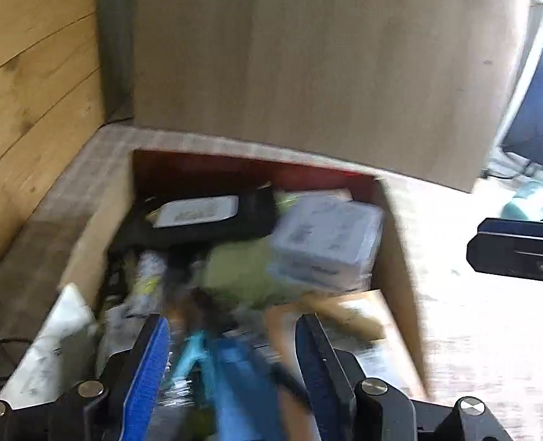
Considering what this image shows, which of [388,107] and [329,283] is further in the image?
[388,107]

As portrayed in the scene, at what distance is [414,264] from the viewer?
366 mm

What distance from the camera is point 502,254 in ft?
0.37

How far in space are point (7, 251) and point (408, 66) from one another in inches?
21.60

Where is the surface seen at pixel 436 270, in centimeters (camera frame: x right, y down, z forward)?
(19.4, 5.7, 36.3)

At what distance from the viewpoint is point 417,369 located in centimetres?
19.6

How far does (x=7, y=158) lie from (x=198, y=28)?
0.967 ft

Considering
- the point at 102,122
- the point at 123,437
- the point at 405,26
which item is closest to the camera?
the point at 123,437

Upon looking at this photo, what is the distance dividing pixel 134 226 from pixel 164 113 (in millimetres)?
258

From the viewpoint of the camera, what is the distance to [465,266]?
1.226ft

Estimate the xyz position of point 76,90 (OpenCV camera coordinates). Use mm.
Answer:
(-270, -189, 399)

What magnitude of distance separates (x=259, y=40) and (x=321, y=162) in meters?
0.19

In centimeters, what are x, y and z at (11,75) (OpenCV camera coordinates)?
(-27.9, -16.5, 26.9)

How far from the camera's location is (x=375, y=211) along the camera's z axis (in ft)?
0.81

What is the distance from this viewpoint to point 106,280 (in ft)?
0.83

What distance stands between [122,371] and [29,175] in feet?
1.22

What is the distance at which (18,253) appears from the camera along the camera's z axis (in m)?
0.30

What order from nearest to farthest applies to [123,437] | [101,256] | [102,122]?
[123,437] < [101,256] < [102,122]

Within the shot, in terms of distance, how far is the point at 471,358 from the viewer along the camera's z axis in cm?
28.9

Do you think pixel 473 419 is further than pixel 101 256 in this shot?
No

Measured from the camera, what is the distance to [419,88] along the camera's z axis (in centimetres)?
41.1

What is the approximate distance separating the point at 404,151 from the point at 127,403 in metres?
0.48

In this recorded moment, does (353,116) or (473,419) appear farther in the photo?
(353,116)
